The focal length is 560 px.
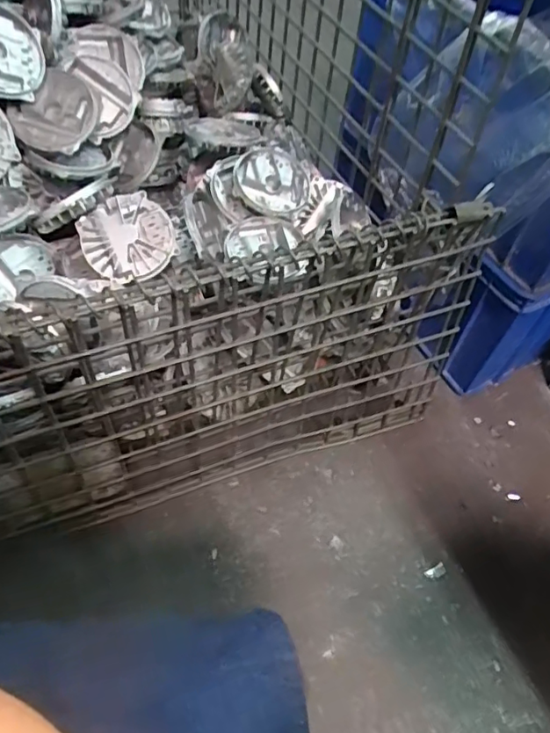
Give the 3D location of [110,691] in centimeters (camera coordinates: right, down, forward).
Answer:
(-9.9, 19.6, 33.9)

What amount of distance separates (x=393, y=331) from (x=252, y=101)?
44.3 centimetres

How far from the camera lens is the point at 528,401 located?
3.430ft

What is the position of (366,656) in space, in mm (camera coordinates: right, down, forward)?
(129, 408, 790)

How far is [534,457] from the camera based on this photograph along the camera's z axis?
0.992 m

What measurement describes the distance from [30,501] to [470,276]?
591mm

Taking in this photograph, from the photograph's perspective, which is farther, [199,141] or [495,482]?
[495,482]

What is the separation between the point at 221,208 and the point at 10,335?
13.73 inches

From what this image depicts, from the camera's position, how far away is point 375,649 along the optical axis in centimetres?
79.6

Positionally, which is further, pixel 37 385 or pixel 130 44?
pixel 130 44

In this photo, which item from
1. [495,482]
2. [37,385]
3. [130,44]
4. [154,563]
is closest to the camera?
[37,385]

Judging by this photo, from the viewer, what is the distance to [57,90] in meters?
0.712

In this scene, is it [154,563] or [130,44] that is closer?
[130,44]

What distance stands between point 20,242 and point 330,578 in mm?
631

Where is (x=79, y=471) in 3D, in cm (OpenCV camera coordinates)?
(-22.9, 12.3, 65.8)

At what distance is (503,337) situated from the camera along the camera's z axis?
0.906 metres

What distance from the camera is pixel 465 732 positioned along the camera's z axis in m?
0.758

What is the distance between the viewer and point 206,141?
773 mm

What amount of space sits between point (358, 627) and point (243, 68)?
82.9 centimetres

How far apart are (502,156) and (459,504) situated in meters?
0.541

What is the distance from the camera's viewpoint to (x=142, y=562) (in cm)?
85.6

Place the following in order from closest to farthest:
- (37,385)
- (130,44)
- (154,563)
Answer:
(37,385) < (130,44) < (154,563)

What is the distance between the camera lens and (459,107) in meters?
0.772
